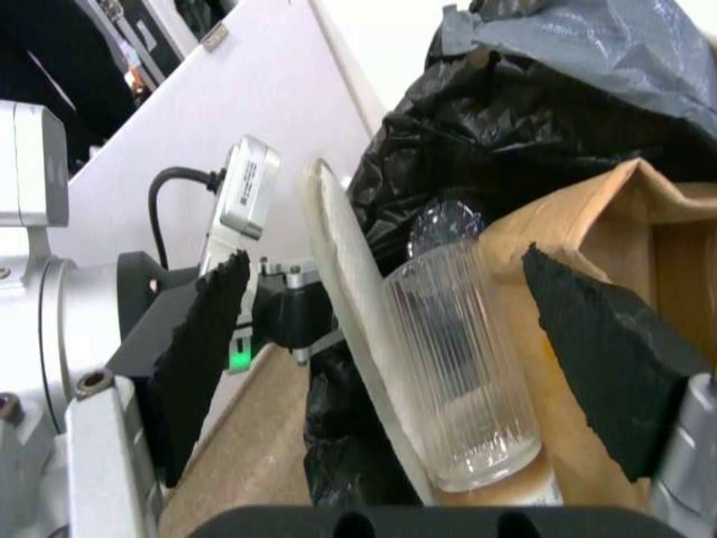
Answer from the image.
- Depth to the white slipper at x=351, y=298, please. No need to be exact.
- Approximately 171 mm.
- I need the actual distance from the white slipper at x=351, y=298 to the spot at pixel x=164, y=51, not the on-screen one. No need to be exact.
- Approximately 2291 mm.
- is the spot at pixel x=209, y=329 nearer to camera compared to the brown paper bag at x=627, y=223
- Yep.
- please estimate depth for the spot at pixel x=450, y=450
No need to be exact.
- Approximately 172 mm.
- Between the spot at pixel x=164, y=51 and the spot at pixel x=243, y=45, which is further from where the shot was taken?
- The spot at pixel x=164, y=51.
